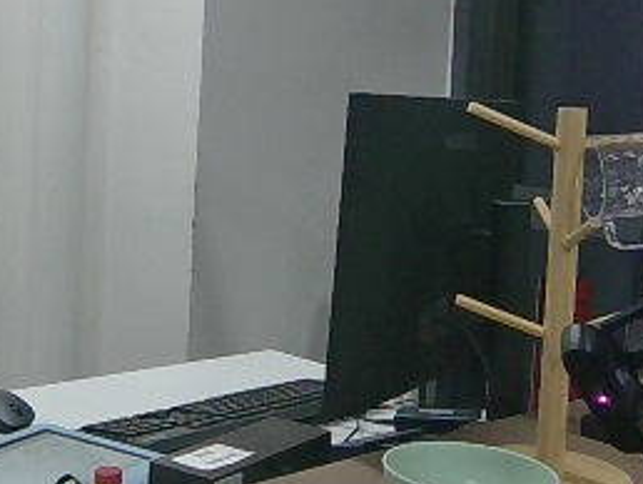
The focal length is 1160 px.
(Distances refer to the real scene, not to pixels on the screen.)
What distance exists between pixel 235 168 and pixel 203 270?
25.4 cm

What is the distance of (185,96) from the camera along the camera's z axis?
2641 millimetres

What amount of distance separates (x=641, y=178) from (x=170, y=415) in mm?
716

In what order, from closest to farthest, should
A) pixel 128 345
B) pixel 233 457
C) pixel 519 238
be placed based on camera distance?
pixel 233 457 < pixel 519 238 < pixel 128 345

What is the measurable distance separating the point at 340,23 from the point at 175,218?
68.8cm

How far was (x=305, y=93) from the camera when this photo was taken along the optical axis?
2.88 m

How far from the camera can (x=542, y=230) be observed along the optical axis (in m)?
1.30

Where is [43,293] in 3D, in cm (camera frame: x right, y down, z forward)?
(-68.8, 12.9, 283.8)

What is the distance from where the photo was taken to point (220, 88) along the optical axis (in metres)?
2.66

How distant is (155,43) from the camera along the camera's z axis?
269.0 cm

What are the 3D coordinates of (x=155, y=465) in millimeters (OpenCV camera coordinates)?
(-168, 225, 1179)

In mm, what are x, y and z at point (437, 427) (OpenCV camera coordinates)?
(143, 232, 1508)

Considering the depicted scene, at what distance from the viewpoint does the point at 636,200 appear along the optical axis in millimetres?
1064

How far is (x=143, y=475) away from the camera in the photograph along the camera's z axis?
122.8cm

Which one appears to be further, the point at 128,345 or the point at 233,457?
the point at 128,345

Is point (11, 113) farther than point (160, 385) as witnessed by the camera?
Yes

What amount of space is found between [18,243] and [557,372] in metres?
2.09

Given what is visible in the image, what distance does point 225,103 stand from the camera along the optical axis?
2.68 m

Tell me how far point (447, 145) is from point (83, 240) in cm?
174.4

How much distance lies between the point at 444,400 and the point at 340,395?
0.46 meters

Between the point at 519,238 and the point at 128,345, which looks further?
the point at 128,345

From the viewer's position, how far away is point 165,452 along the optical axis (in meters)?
1.33

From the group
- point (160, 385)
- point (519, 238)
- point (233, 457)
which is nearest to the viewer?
point (233, 457)
